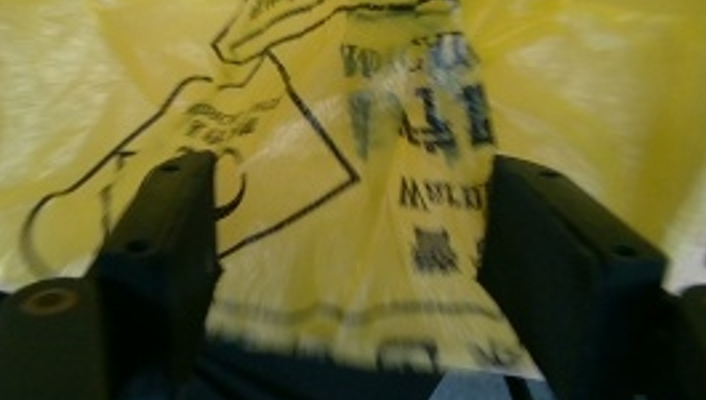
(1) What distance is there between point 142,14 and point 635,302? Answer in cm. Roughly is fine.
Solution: 21
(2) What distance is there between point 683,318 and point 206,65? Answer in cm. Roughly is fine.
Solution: 20
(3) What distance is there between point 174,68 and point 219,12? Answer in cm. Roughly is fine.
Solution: 3
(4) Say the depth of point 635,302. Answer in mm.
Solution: 74
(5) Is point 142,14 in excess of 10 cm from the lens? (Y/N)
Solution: Y
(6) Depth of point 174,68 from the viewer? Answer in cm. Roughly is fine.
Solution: 23
